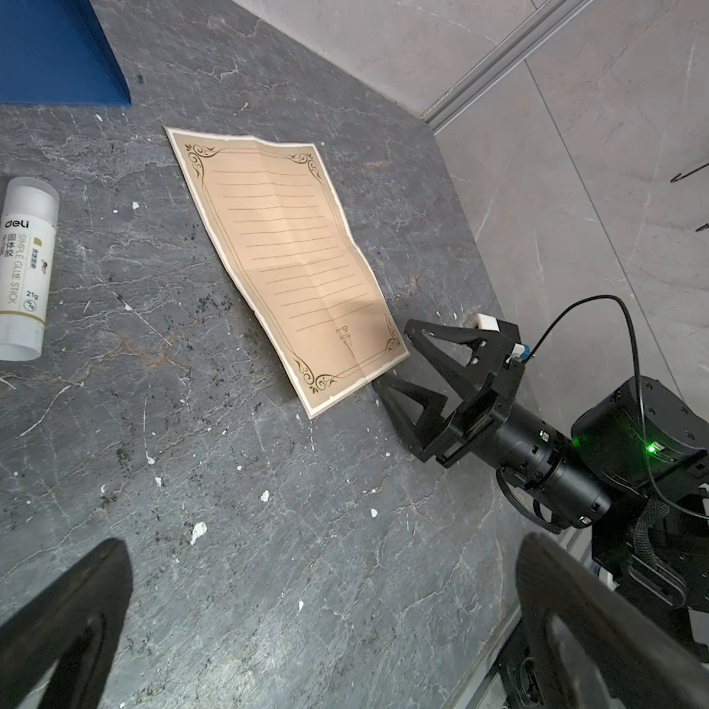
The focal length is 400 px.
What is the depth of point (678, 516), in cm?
29.8
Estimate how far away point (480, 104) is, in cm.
78.3
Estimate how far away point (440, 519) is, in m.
0.403
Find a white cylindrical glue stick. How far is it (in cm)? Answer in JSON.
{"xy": [16, 299], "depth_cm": 20.2}
